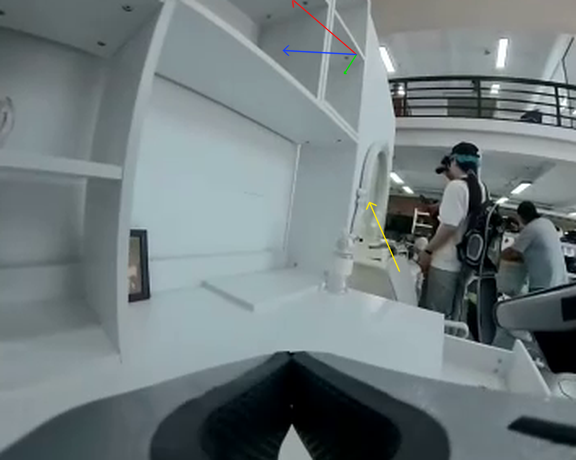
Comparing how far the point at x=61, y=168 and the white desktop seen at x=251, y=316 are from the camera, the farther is the white desktop seen at x=251, y=316.
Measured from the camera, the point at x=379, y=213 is 201.6 cm away.
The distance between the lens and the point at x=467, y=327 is 106.1 cm.
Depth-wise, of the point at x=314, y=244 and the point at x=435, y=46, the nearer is the point at x=314, y=244.
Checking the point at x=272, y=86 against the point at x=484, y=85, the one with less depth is the point at x=272, y=86.
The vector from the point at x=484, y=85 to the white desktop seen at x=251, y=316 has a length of 499.2 cm.
